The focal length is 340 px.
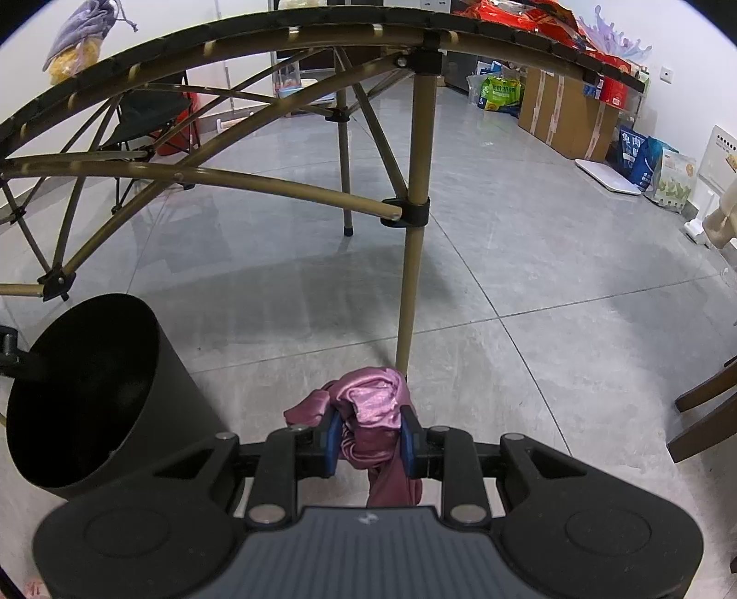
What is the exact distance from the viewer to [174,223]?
0.86 m

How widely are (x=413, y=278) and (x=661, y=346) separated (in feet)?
2.30

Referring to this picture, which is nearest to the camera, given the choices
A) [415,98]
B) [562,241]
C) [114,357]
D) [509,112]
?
[415,98]

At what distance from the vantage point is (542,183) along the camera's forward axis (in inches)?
42.80

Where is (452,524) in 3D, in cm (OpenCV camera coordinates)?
(1.5, 3.4, 5.4)

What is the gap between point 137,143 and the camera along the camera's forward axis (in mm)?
1157

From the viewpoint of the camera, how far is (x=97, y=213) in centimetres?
95.5

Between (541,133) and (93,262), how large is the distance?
2089 millimetres

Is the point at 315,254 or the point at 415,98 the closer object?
the point at 415,98

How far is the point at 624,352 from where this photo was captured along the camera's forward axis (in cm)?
59.1

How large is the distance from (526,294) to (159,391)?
2.280 ft

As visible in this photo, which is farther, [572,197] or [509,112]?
[509,112]

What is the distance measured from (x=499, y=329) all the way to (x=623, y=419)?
308 mm

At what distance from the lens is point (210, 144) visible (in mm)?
221

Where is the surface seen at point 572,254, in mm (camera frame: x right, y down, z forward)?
(550, -216, 800)

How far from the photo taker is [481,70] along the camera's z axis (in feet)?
5.93

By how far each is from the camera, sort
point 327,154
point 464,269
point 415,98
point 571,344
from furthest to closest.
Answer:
1. point 327,154
2. point 464,269
3. point 571,344
4. point 415,98

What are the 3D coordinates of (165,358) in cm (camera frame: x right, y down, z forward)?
(-16.7, 2.1, 24.4)

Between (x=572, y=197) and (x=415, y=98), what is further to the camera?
(x=572, y=197)

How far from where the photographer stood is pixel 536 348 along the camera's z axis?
594mm

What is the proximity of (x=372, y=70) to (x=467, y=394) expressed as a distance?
18.52 inches

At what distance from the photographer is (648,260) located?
828mm

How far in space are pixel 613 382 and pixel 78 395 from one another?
2.870ft
